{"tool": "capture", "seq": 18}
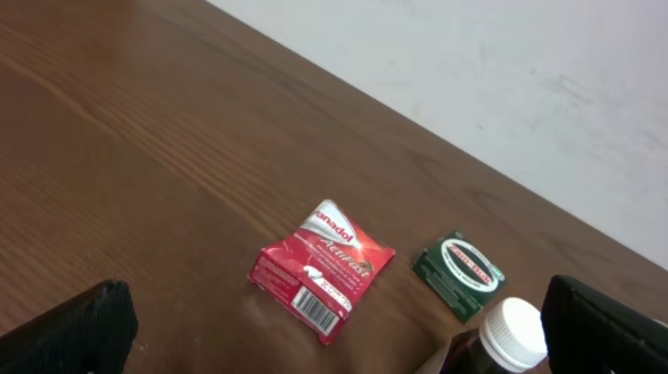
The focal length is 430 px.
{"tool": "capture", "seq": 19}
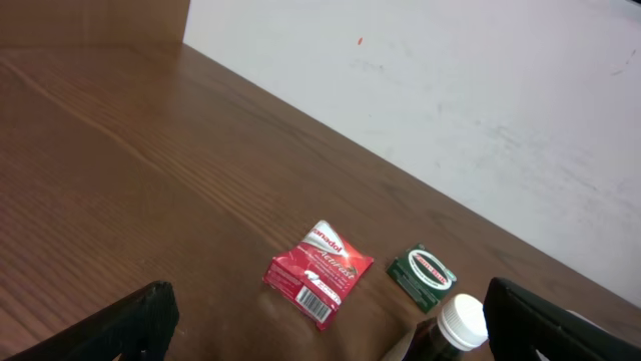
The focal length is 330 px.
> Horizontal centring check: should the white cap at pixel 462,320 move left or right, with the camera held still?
Left.
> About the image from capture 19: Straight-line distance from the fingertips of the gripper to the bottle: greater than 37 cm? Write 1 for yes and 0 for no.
0
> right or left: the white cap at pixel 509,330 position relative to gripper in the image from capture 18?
Right.
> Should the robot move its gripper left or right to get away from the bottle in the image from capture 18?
Left.
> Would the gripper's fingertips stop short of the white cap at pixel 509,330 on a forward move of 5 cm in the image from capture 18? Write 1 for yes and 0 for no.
1
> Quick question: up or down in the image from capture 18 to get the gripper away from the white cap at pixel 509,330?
Up.
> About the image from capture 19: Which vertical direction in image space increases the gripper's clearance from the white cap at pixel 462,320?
Up.
